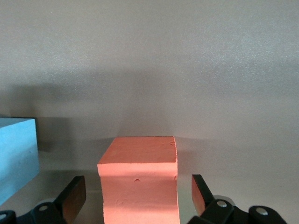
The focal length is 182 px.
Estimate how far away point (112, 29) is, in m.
0.167
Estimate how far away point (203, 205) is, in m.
0.115
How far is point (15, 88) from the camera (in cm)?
18.7
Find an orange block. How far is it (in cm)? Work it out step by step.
Pixel: (140, 179)
Edge pixels: (101, 182), (176, 179)
Size in pixels = sqrt((176 - 101)^2 + (182 - 179)^2) = 75 px
Real size: about 5.6 cm
Distance = focal length * real size / size in pixels = 182 * 5.6 / 75 = 13.6 cm
